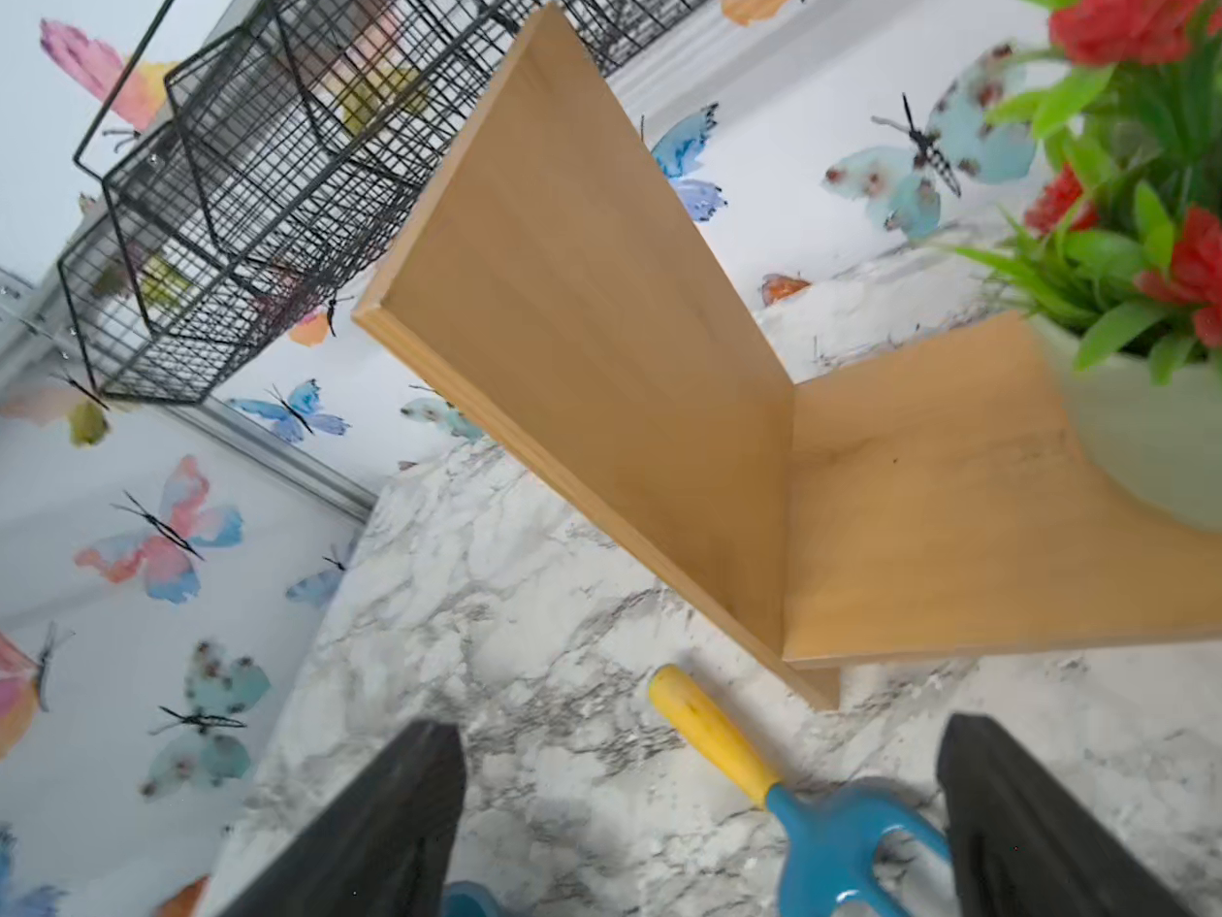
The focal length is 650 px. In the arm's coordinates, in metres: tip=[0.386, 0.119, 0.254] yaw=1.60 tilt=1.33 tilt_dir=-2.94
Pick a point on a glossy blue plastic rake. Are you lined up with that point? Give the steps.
Glossy blue plastic rake: pixel (834, 829)
Going straight down, the gripper lands: below the image
Error right in the image ≈ -0.082 m
Error up in the image ≈ 0.053 m
Image right, in the arm's axes = (cos(yaw), sin(yaw)) = (cos(1.60), sin(1.60)) = (-0.029, 1.000)
Image up, in the arm's axes = (-sin(yaw), cos(yaw)) = (-1.000, -0.029)
Move = error right * image right + error up * image up = -0.082 * (-0.029, 1.000) + 0.053 * (-1.000, -0.029) = (-0.051, -0.084) m
Goal = tip + move = (0.386, 0.119) + (-0.051, -0.084) = (0.335, 0.035) m
Length of the move = sqrt((-0.051)^2 + (-0.084)^2) = 0.098 m
Lined up (within 0.02 m)? 0.098 >= 0.02, so no
